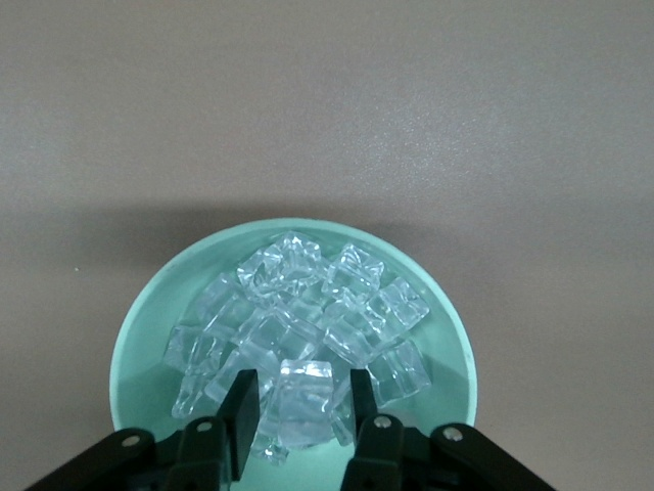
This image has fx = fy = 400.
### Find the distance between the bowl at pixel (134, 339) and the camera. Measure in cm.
14.4

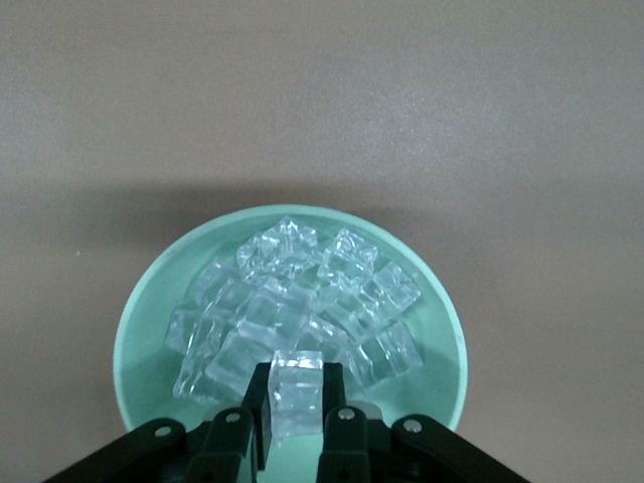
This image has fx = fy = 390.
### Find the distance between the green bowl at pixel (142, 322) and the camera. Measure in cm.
15.2

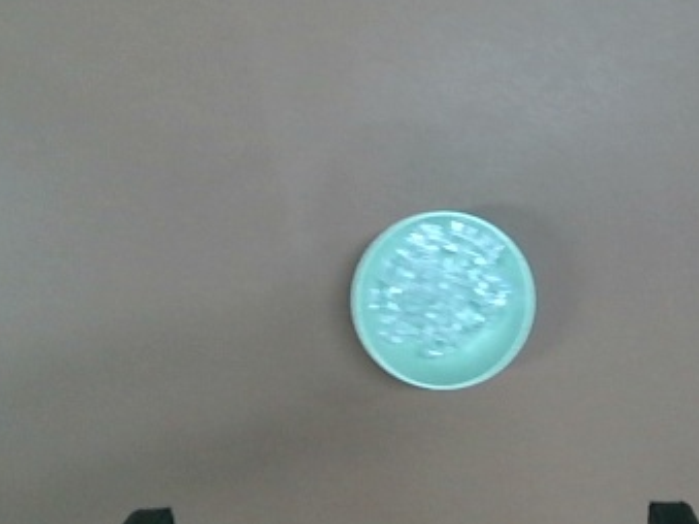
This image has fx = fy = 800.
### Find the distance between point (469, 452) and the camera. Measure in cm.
65.9

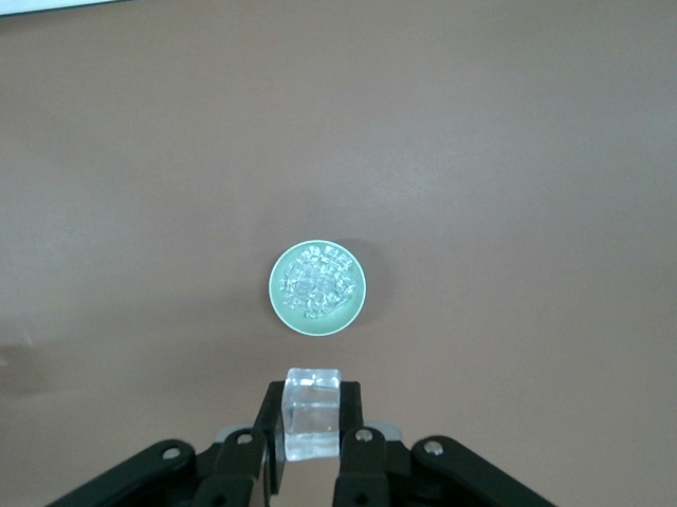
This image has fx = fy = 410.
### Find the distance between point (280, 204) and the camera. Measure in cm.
61.0

